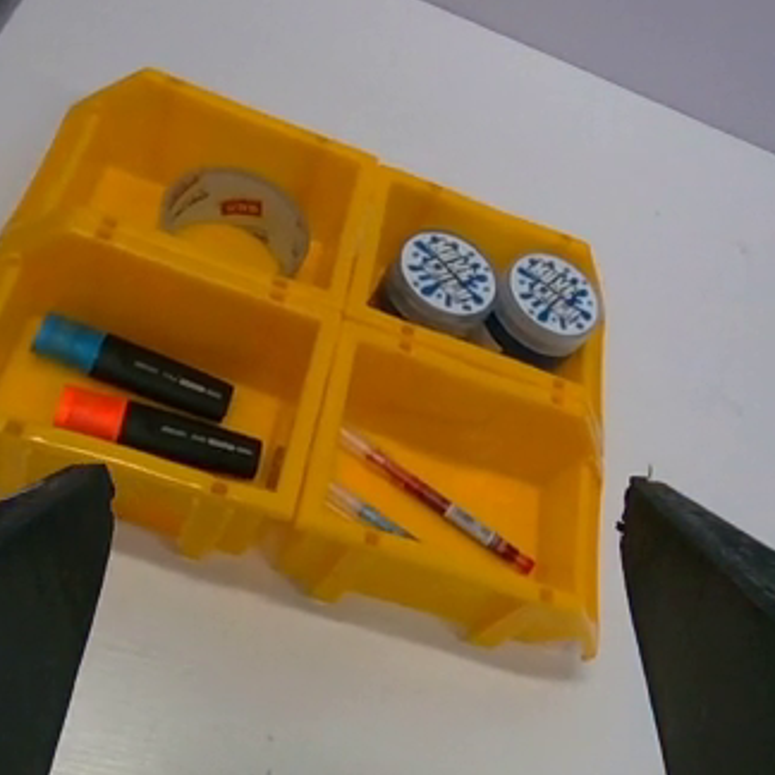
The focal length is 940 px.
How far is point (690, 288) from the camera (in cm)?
71.4
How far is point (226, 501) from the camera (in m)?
0.41
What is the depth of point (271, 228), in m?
0.57
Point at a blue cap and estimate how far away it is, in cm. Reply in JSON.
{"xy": [60, 340], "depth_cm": 48.1}
